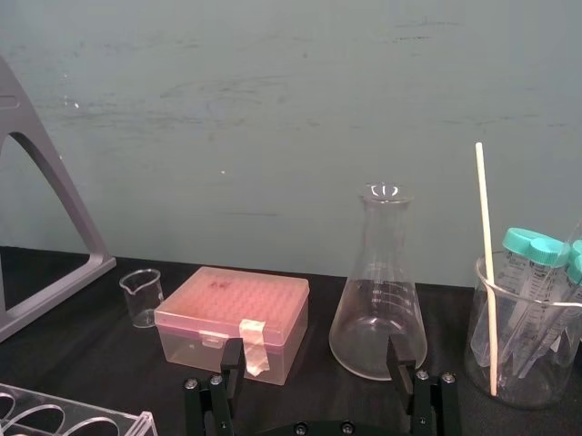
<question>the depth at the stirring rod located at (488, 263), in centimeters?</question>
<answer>26.8</answer>
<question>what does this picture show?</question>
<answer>It shows a robot gripper's view of laboratory glassware and plastic containers set out on a black surface.</answer>
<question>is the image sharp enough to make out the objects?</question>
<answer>Yes, the main objects are clear enough to make out.</answer>
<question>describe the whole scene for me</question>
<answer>A black benchtop against a grey-green wall holds lab gear: a small glass beaker, a pink-lidded plastic box, a conical flask, and a larger beaker on the right holding teal-capped tubes and a pale stick. Part of a grey frame stands on the left, with a clear rack with round holes in the lower left corner. Two black gripper fingers reach in from the bottom edge.</answer>
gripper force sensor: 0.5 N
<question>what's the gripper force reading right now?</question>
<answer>The gripper force reads 0.5 N.</answer>
